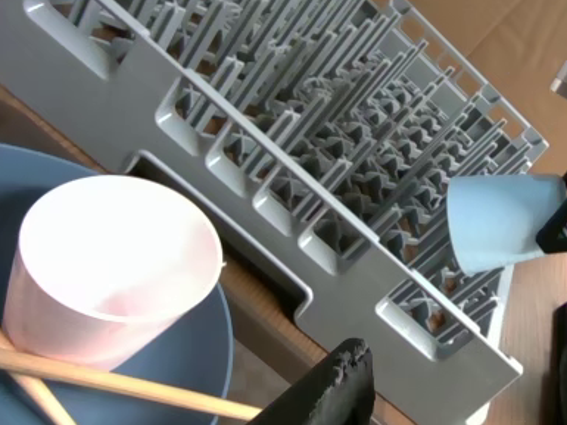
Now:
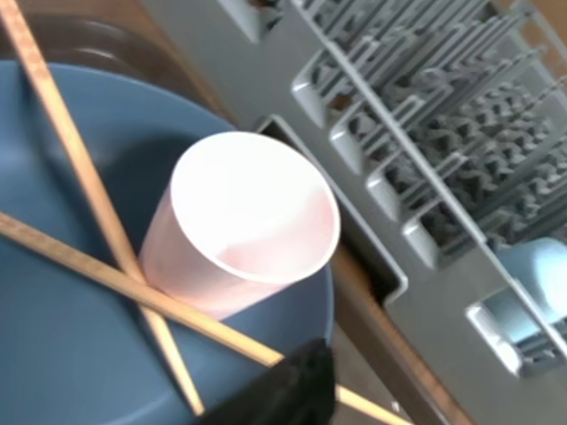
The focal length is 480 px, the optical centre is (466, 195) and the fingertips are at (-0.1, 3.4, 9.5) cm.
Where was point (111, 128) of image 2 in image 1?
out of view
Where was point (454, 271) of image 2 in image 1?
[355, 273]
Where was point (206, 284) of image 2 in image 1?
[84, 337]
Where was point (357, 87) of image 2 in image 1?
[224, 110]
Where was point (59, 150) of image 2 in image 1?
out of view
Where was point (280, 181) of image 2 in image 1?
[151, 220]
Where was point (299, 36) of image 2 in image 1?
[154, 65]
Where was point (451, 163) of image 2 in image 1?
[338, 171]
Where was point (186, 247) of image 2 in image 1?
[52, 306]
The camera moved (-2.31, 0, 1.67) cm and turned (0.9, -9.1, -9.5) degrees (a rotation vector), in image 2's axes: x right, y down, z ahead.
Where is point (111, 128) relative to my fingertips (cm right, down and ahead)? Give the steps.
In image 1: out of view, so can't triangulate
Depth by eye ≈ 24.6 cm
Right of the camera ≈ -18.4 cm
Down from the camera ≈ -3.5 cm
From the fingertips = (right, down, depth) − fingertips = (-18.4, -3.5, 24.6) − (-0.1, 3.4, 9.5) = (-18.3, -6.9, 15.1) cm
Is that point where the fingertips would close? no
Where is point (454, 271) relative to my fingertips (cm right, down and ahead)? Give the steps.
In image 1: (355, 273)
Lens distortion: small
Corrected for the turn = (355, 273) rotated by (-0.9, 9.1, 9.5) degrees = (421, 266)
Parallax in x = 421 − 454 = -33 px
Pixels from centre = 421 − 466 = -45 px
Depth = (focal length × move right − pixels from centre × move ahead) / parallax = (480 × (-2.31) − (-45) × 1.67) / (-33) = (-1108.8 − (-75.15)) / (-33) = -1033.65 / (-33) = 31.3 cm
Right of the camera = (x − centre x) × depth / focal length = (454 − 466) × 31.3 / 480 = -0.8 cm
Down from the camera = (y − centre y) × depth / focal length = (271 − 195) × 31.3 / 480 = 5.0 cm
From the fingertips = (right, down, depth) − fingertips = (-0.8, 5.0, 31.3) − (-0.1, 3.4, 9.5) = (-0.7, 1.6, 21.8) cm
Is that point where the fingertips would close? no
